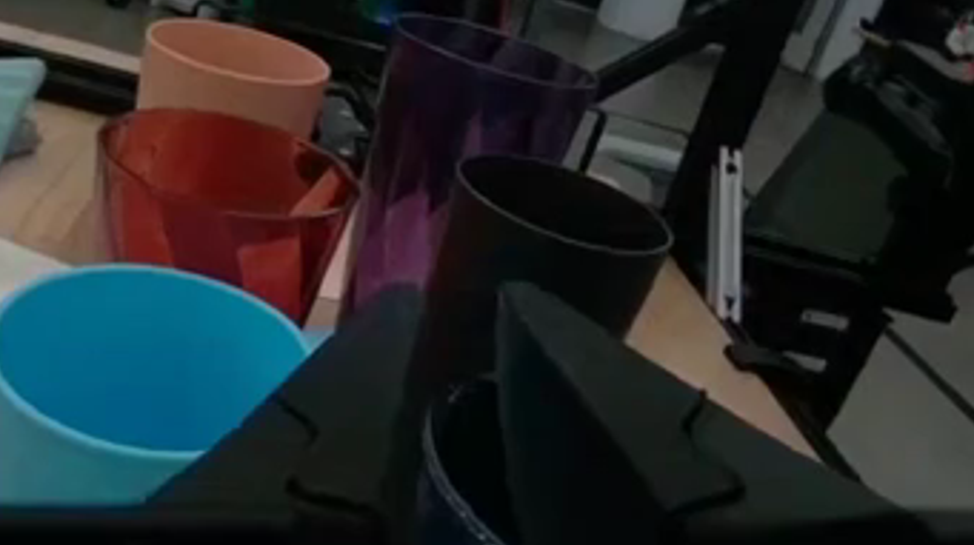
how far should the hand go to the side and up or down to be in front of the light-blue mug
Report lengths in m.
0.087 m left, 0.092 m down
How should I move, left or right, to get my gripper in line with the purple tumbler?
right
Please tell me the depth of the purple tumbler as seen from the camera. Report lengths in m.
approx. 0.367 m
